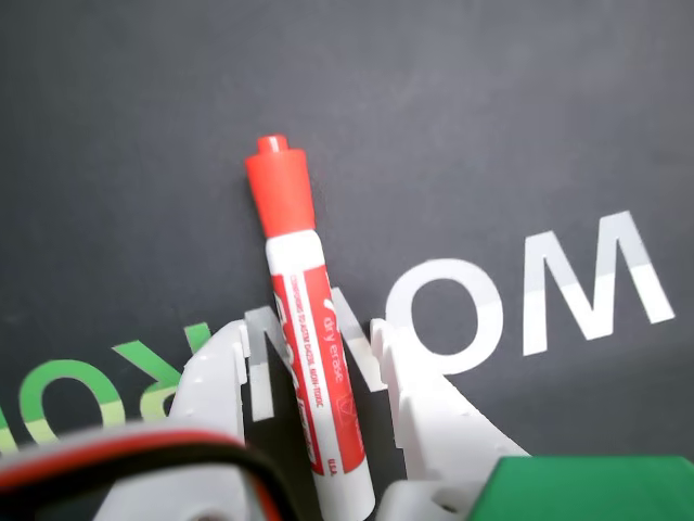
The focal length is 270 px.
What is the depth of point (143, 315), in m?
0.099
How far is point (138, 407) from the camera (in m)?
0.103
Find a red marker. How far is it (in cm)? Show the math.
Position in the image: (278, 173)
Opposite edges: (284, 334), (336, 323)
Apparent span = sqrt((336 - 284)**2 + (334 - 323)**2) = 53 px
Real span ~ 1.7 cm
Depth = focal length * real span / apparent span = 270 * 1.7 / 53 = 8.7 cm
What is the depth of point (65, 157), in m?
0.095
